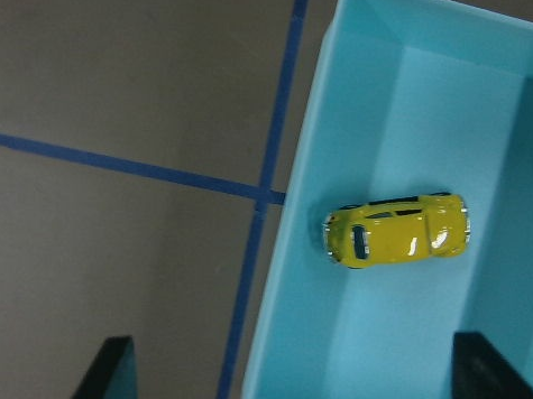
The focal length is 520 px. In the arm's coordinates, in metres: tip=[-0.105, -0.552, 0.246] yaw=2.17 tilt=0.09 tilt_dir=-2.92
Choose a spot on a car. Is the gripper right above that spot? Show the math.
Car: at (412, 229)
Going straight down, the gripper lands at: (257, 222)
Error right in the image ≈ 0.112 m
Error up in the image ≈ -0.003 m
Image right, in the arm's axes = (cos(yaw), sin(yaw)) = (cos(2.17), sin(2.17)) = (-0.564, 0.826)
Image up, in the arm's axes = (-sin(yaw), cos(yaw)) = (-0.826, -0.564)
Move = error right × image right + error up × image up = 0.112 × (-0.564, 0.826) + (-0.003) × (-0.826, -0.564) = (-0.061, 0.094) m
New position = tip + move = (-0.105, -0.552) + (-0.061, 0.094) = (-0.166, -0.458) m
Distance to move = √((-0.061)² + 0.094²) = 0.112 m
Lined up (within 0.02 m)? 0.112 ≥ 0.02, so no
